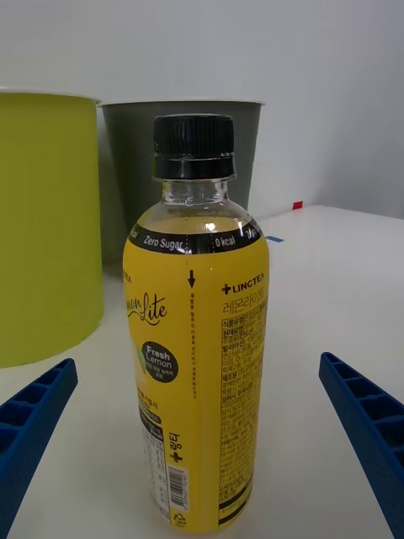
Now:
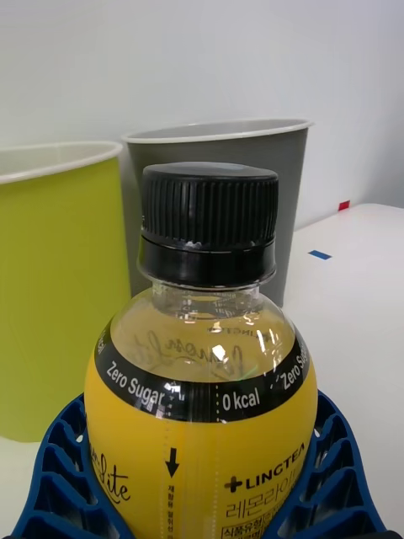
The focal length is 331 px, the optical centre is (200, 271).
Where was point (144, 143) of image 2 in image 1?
[120, 104]
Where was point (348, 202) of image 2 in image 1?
[301, 202]
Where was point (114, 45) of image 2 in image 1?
[95, 27]
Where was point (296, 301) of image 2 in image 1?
hidden
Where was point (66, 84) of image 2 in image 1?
[50, 55]
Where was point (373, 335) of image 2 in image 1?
[316, 292]
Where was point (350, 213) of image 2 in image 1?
[303, 211]
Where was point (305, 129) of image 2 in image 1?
[258, 105]
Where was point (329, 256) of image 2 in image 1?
[282, 240]
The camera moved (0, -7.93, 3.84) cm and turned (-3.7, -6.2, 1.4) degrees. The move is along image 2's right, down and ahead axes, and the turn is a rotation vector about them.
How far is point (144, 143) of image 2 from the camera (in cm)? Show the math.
In image 1: (120, 104)
Lens distortion: small
Corrected for the turn = (120, 104) rotated by (3.7, 6.2, -1.4) degrees = (151, 82)
Parallax in y = 82 − 143 = -61 px
Pixels from centre = 82 − 271 = -189 px
Depth = (focal length × move down − pixels from centre × move ahead) ÷ parallax = (331 × (-7.93) − (-189) × 3.84) ÷ (-61) = (-2624.83 − (-725.76)) ÷ (-61) = -1899.07 ÷ (-61) = 31.1 cm
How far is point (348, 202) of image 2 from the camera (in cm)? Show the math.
In image 1: (301, 202)
Lens distortion: small
Corrected for the turn = (301, 202) rotated by (3.7, 6.2, -1.4) degrees = (342, 173)
Parallax in y = 173 − 202 = -29 px
Pixels from centre = 173 − 271 = -98 px
Depth = (focal length × move down − pixels from centre × move ahead) ÷ parallax = (331 × (-7.93) − (-98) × 3.84) ÷ (-29) = (-2624.83 − (-376.32)) ÷ (-29) = -2248.51 ÷ (-29) = 77.5 cm
